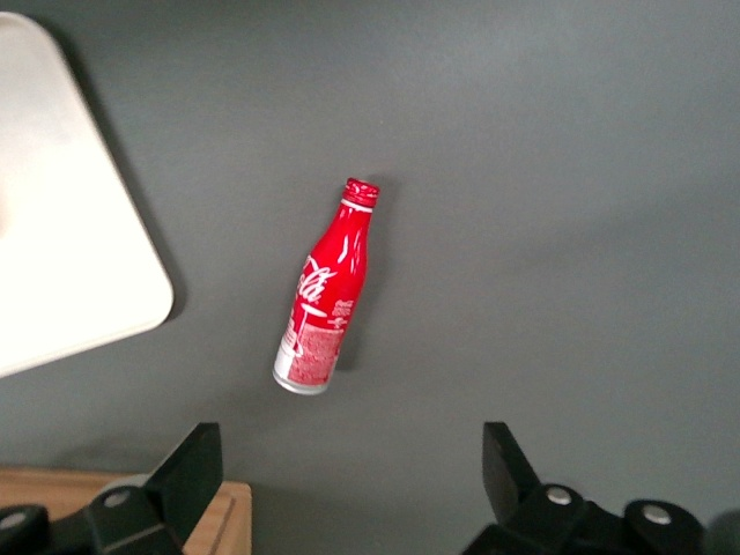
Query: Could a parallel gripper set to 70 mm close around the coke bottle near x=328, y=290?
Result: yes
Query: How much does the coke bottle near x=328, y=290 measure along its longest side? A rough figure will do.
Result: I'd guess 186 mm.
Query: Checking: how far is the coke bottle near x=328, y=290 from the tray near x=82, y=266? A rough figure will do.
Result: roughly 226 mm
